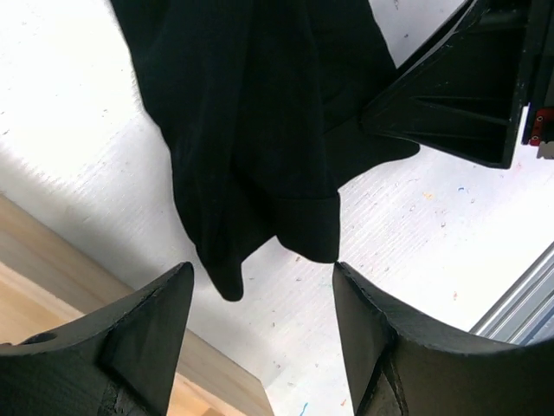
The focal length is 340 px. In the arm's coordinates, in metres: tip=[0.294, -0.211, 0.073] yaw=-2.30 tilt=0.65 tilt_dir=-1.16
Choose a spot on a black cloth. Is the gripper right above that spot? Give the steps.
Black cloth: pixel (247, 81)
Going straight down, the gripper lands at: (240, 231)
Offset right in the image ~ 0.002 m
Offset up in the image ~ 0.080 m
Image right, in the arm's axes = (cos(yaw), sin(yaw)) = (cos(-2.30), sin(-2.30)) = (-0.666, -0.746)
Image up, in the arm's axes = (-sin(yaw), cos(yaw)) = (0.746, -0.666)
Move = offset right * image right + offset up * image up = 0.002 * (-0.666, -0.746) + 0.080 * (0.746, -0.666) = (0.058, -0.055) m
Goal = tip + move = (0.294, -0.211) + (0.058, -0.055) = (0.352, -0.266) m
Distance to move = sqrt(0.058**2 + (-0.055)**2) = 0.080 m
Lined up (within 0.02 m)? 0.080 >= 0.02, so no
